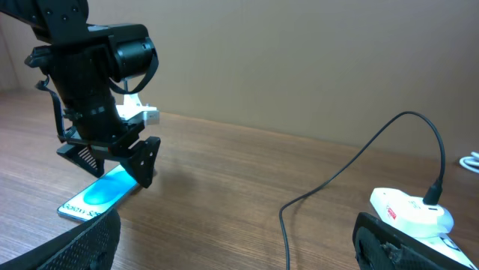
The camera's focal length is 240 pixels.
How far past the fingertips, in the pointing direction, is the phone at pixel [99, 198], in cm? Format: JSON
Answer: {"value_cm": 21.4}
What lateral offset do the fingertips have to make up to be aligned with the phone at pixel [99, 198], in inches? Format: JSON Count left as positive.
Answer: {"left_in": 8.2}
